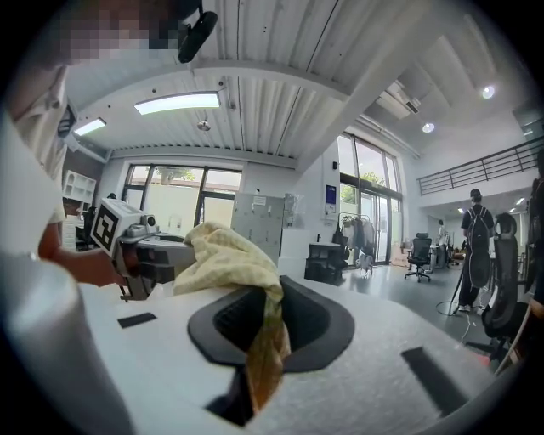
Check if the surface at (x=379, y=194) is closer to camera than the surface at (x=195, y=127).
Nope.
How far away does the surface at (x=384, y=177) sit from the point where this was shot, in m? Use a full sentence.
From the look of it, the surface at (x=384, y=177) is 3.90 meters from the camera.
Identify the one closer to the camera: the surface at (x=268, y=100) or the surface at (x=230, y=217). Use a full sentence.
From the camera's viewpoint, the closer of the surface at (x=268, y=100) and the surface at (x=230, y=217) is the surface at (x=268, y=100).
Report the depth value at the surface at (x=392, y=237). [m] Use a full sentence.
The surface at (x=392, y=237) has a depth from the camera of 3.62 meters.
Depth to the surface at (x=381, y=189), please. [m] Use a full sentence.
The depth of the surface at (x=381, y=189) is 3.71 meters.
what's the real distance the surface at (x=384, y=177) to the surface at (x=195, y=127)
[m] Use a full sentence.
Taking depth into account, the surface at (x=384, y=177) and the surface at (x=195, y=127) are 6.01 meters apart.
